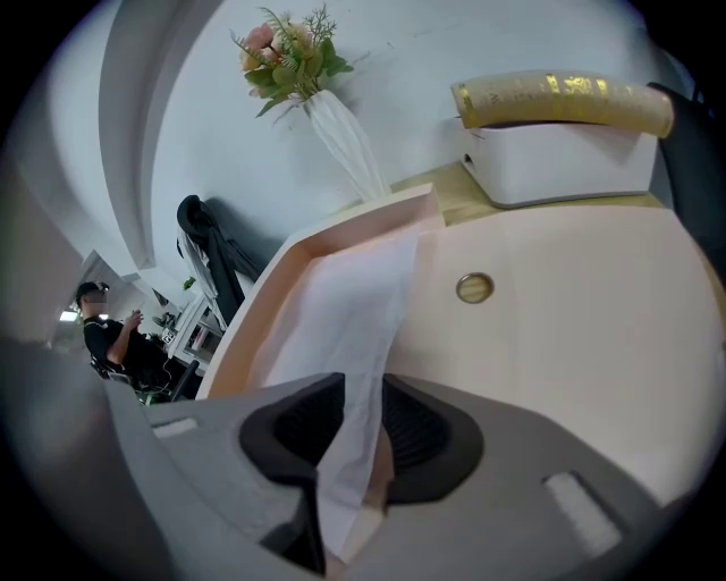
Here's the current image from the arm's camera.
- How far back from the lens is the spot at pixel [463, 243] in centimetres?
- 15.5 cm.
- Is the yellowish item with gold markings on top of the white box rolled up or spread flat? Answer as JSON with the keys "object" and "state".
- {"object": "yellowish item with gold markings", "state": "rolled up"}
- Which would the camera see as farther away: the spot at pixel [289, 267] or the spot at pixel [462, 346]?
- The spot at pixel [289, 267].
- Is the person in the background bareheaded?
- No, they wear a cap.
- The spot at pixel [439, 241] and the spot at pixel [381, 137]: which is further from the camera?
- The spot at pixel [381, 137].
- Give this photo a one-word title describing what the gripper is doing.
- Grasping
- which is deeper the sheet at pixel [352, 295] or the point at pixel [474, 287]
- The sheet.
